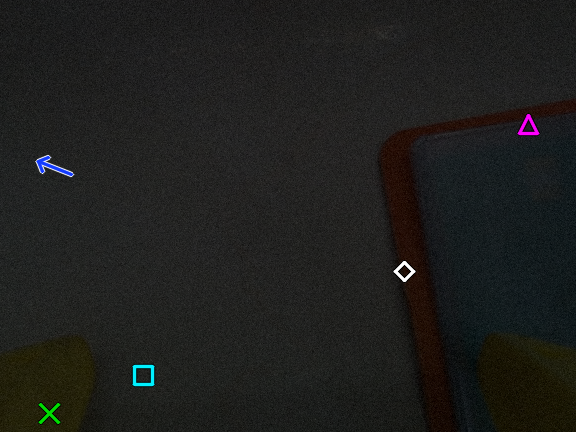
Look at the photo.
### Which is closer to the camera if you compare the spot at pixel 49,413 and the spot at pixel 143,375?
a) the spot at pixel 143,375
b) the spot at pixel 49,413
b)

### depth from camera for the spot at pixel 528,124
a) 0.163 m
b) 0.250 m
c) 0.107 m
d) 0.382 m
c)

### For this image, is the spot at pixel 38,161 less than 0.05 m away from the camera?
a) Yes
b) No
b)

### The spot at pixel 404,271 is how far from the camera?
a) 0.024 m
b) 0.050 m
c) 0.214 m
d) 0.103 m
d)

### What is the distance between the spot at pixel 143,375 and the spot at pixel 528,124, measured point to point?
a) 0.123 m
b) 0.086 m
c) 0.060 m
a)

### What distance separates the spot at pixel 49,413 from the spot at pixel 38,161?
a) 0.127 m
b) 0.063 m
b)

